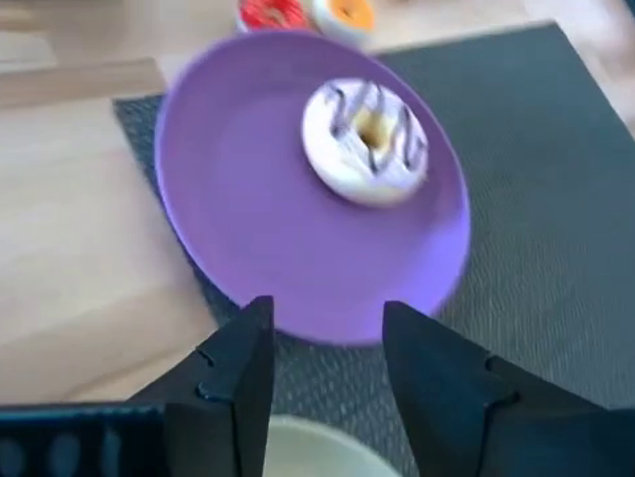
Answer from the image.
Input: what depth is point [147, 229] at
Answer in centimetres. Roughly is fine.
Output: 22
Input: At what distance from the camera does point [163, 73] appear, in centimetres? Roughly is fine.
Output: 25
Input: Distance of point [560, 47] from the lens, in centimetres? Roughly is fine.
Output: 47
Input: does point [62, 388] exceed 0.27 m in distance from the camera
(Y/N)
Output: N
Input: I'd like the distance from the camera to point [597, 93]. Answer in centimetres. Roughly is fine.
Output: 47
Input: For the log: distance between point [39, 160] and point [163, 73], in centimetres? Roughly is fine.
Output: 9
